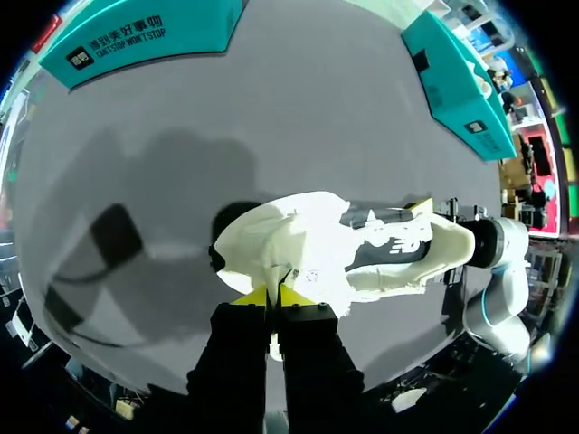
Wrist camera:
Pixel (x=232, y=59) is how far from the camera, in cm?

Close to 19cm.

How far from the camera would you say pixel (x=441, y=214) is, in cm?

Roughly 21cm.

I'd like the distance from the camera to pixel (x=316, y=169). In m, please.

0.22m, roughly.

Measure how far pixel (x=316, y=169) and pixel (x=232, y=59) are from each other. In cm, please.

Best guess: 20cm.

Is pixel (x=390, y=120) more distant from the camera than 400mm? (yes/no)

no

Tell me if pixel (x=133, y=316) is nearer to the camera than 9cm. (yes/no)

no

